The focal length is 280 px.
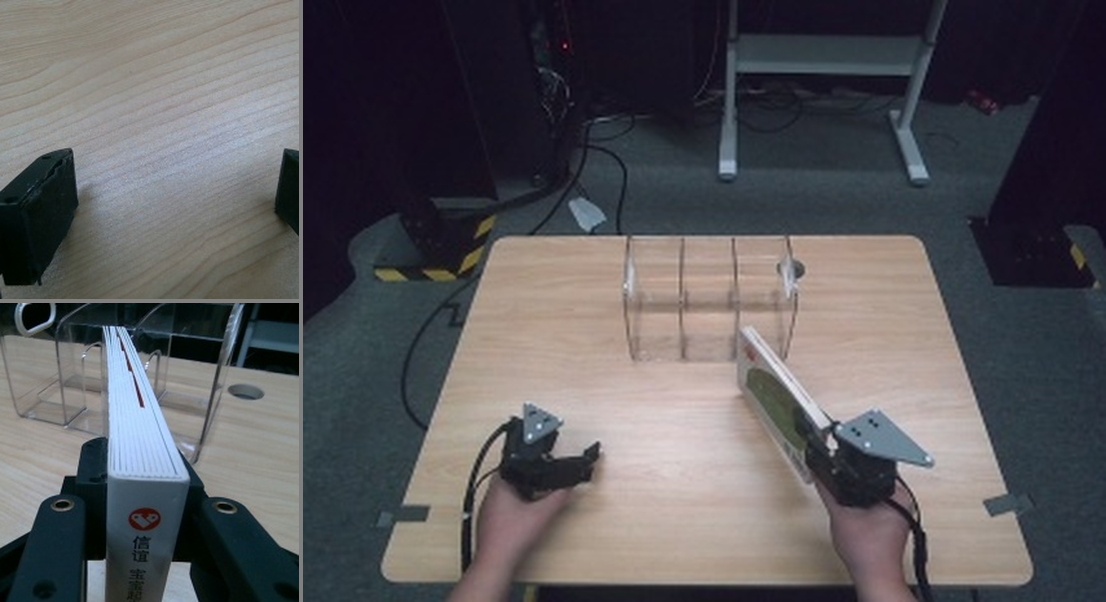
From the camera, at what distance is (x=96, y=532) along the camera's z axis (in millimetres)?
81

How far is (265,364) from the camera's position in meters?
2.05

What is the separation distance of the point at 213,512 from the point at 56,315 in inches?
15.31

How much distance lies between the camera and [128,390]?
0.377ft

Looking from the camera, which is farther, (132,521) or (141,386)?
(141,386)

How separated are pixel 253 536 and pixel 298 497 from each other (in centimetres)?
24.1

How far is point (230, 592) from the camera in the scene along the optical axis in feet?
0.20

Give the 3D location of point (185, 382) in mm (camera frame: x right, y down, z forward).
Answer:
(54, -109, 454)

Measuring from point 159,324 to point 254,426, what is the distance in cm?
16.7

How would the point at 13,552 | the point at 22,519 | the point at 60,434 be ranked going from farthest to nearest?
the point at 60,434 → the point at 22,519 → the point at 13,552

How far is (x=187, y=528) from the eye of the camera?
0.08 metres

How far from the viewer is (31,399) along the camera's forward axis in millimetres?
371

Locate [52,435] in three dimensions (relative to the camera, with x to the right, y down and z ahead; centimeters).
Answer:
(-11.8, -2.1, 33.0)

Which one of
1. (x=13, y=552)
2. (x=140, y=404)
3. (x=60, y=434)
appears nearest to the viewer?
(x=13, y=552)

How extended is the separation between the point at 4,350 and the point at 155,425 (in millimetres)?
292

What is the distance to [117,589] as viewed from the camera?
84 millimetres

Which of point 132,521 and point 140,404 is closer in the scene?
point 132,521

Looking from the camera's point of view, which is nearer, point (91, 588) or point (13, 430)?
point (91, 588)

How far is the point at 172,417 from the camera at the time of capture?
37.3cm

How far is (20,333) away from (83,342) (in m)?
0.08

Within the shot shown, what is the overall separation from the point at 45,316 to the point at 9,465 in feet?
0.70

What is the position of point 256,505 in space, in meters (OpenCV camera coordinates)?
(0.094, 0.047, 0.268)

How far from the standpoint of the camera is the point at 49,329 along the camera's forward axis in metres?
0.37
